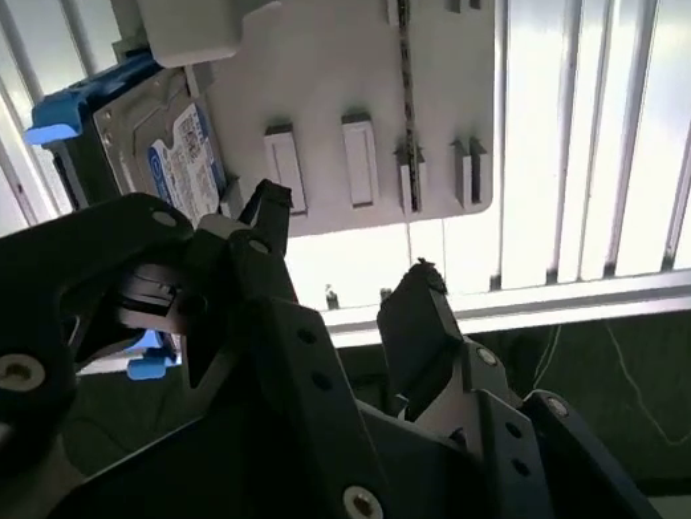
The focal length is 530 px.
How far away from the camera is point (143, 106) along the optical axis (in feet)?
0.695

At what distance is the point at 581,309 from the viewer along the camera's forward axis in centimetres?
40.3

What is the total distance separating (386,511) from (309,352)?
28mm

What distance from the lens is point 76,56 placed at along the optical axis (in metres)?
0.305

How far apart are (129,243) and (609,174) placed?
0.337 metres

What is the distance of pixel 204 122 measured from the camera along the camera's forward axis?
0.987 ft

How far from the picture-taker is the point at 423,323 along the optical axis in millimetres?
136

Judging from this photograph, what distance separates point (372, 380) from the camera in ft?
4.866

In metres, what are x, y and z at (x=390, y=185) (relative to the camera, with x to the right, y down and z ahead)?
(0.028, -0.047, 0.340)

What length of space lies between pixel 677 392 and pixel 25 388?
184.0 centimetres

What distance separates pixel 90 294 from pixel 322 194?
26.7cm

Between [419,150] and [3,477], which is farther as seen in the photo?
[419,150]

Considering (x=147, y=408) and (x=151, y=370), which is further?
(x=147, y=408)

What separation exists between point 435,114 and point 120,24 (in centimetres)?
18.9

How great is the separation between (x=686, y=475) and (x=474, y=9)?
196.7cm

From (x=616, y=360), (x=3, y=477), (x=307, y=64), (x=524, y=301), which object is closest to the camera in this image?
(x=3, y=477)

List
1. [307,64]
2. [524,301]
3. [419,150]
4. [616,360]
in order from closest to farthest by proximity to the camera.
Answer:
[307,64], [419,150], [524,301], [616,360]

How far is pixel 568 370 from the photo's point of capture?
151.0 centimetres

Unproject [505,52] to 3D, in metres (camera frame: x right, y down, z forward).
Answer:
(0.092, -0.119, 0.313)

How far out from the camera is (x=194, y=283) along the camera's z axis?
0.330ft

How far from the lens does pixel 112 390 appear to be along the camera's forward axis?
1.516m

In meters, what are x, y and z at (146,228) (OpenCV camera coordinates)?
(-0.037, -0.006, 0.096)

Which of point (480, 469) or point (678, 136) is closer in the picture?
point (480, 469)
